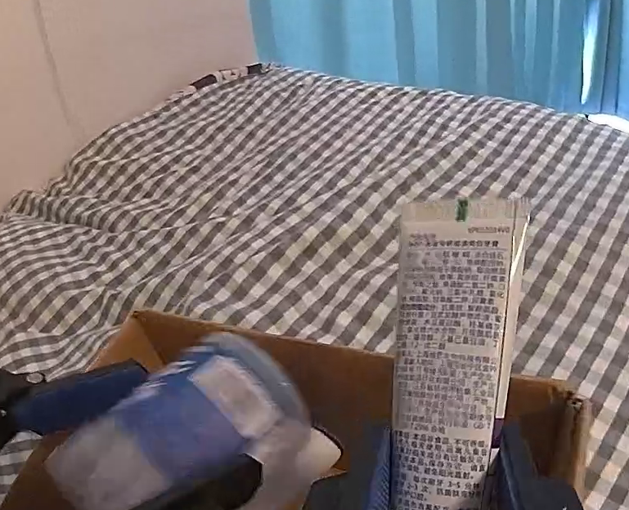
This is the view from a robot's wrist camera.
Camera-to-spot at <35, 177> range? (Unit: centimeters) Round it. Write numbers in words.
sixty centimetres
How far would I have to move to get from the spot at <204, 313> to the spot at <616, 378> in a straight line? (Unit: centimeters) Round it. Write numbers in words.
twenty-eight centimetres
Can you estimate how far the spot at <244, 452> is from the spot at <167, 40>? (Unit: centimeters) Round it. Write numbers in words.
sixty-seven centimetres
How far from the camera would you say the spot at <167, 40> is? (Unit: centimeters) Round it. Write numbers in words.
sixty-seven centimetres
Which object, the spot at <616, 378> or the spot at <473, 132>, has more distance to the camera?
the spot at <473, 132>
How far apart are the spot at <247, 310> and the spot at <473, 132> in real space, point to point? (Unit: centimeters) Round it. Write numbers in words.
twenty-eight centimetres
Check whether the distance from the camera to the spot at <244, 452> exceeds 9.6 centimetres. (yes/no)
yes
What's the z-distance of the spot at <247, 310> from the camera? (Unit: centimeters) Round it. Write numbers in words.
thirty-five centimetres
